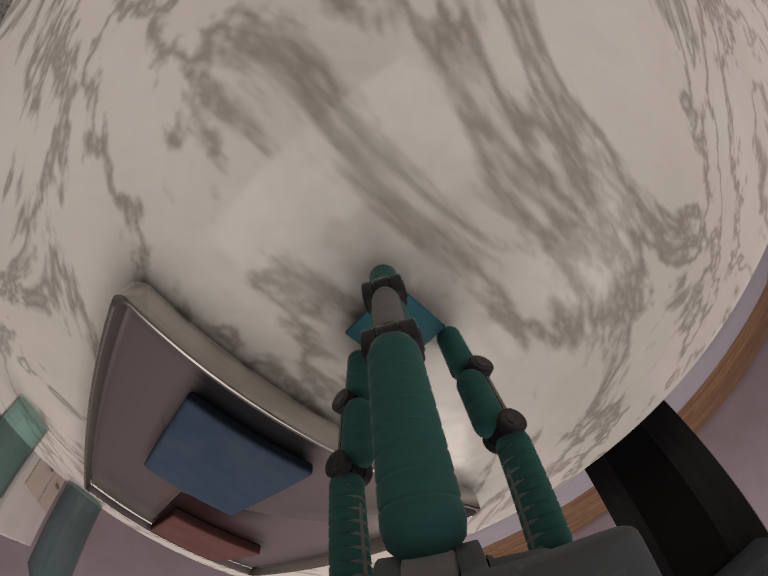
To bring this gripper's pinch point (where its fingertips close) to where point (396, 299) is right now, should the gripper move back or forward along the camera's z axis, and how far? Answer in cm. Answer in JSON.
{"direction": "back", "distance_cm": 5.7}

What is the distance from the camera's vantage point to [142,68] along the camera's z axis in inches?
4.45

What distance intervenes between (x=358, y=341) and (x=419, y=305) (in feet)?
0.145

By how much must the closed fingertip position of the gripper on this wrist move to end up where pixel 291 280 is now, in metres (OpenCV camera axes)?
(-0.066, -0.033, 0.006)

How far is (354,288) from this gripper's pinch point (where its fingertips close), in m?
0.041

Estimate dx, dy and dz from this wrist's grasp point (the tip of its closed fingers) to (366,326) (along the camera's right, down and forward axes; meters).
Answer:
(-0.020, -0.005, 0.008)

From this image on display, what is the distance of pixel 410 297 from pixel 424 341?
0.033m

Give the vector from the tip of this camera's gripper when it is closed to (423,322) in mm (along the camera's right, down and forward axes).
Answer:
(15, -8, 10)

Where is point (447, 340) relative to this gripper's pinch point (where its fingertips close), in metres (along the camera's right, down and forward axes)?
(0.029, 0.002, 0.001)

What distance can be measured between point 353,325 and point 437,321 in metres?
0.052

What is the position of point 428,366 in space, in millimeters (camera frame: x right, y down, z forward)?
(32, 57, 213)

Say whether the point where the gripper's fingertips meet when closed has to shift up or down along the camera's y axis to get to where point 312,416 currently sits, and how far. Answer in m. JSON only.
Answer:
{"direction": "down", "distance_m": 0.071}

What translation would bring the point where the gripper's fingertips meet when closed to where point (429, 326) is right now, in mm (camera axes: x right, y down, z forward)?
(19, -5, 11)

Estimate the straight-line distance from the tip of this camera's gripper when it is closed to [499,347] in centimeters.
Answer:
8.7

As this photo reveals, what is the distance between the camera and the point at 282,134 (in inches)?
5.73

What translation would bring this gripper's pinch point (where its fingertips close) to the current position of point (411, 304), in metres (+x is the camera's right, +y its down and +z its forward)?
(0.007, -0.019, 0.004)

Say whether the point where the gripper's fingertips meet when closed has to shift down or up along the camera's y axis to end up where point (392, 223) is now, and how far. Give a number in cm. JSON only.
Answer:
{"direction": "up", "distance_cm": 6.6}

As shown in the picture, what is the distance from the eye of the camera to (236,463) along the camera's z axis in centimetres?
22.1

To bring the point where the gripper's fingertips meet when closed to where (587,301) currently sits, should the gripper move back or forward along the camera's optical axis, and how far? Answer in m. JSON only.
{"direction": "forward", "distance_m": 0.029}

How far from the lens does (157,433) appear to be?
22.5 cm
